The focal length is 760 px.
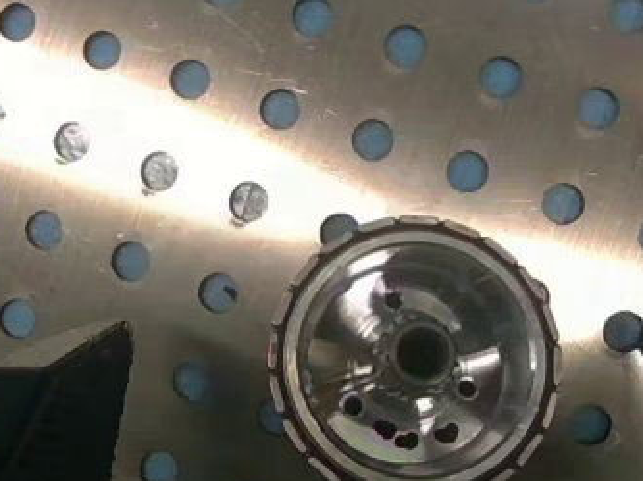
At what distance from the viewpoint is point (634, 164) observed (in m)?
0.13

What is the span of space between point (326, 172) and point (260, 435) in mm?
46

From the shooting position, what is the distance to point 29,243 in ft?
0.43

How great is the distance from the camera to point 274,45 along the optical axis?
0.13 metres

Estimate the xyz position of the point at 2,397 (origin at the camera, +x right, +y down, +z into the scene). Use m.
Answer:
(-0.031, 0.015, 0.073)

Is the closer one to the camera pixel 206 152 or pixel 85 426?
pixel 85 426

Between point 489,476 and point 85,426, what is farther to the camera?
point 489,476

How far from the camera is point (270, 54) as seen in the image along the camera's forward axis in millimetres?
133

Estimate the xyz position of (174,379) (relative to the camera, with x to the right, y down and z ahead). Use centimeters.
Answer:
(-2.5, 2.4, 12.9)

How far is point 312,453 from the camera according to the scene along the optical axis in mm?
121

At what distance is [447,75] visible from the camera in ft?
0.43

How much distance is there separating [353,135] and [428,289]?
33 millimetres

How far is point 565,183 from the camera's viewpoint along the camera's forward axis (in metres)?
0.13

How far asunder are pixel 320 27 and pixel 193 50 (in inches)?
0.89

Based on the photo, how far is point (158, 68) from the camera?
13.3cm

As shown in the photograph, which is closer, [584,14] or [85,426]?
[85,426]

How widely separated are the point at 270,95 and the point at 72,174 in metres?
0.04

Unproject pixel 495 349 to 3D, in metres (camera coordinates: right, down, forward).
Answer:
(0.026, 0.017, 0.117)

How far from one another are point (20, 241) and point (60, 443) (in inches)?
2.59

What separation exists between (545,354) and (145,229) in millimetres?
69

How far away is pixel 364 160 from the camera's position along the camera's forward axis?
131mm
